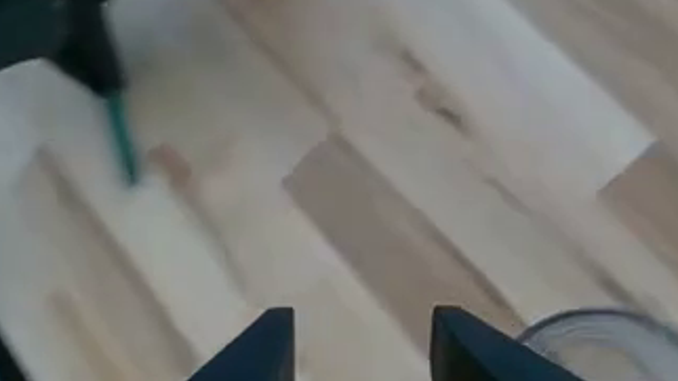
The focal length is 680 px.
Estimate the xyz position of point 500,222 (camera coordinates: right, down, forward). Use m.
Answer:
(0.069, 0.014, 0.300)

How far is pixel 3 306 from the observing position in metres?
0.382

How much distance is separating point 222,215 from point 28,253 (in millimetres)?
126

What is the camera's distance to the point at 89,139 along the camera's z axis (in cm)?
37.2

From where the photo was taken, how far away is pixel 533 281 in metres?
0.294

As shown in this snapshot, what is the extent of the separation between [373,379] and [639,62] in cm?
17.7

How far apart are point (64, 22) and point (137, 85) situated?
4.17 inches

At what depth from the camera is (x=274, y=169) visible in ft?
1.102

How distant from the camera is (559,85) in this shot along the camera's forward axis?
0.298m

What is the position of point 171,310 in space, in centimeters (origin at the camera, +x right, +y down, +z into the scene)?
(-8.7, 6.2, 34.7)

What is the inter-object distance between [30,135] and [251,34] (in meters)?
0.147

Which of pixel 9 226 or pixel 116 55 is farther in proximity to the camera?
pixel 9 226

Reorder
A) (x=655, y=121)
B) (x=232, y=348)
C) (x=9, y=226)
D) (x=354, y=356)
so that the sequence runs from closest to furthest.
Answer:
(x=232, y=348) < (x=655, y=121) < (x=354, y=356) < (x=9, y=226)

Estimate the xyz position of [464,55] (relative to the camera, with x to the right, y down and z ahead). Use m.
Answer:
(0.055, -0.060, 0.312)

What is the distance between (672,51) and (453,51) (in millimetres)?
88

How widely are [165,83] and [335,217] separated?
12.0 cm

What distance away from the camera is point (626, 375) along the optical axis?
278 mm

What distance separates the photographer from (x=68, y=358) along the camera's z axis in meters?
0.364

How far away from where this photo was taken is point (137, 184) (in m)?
0.360

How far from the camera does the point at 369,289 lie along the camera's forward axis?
0.315 metres

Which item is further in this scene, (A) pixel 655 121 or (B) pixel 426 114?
(B) pixel 426 114

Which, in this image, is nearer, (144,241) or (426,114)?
(426,114)

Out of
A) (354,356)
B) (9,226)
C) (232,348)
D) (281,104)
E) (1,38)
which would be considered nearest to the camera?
(232,348)
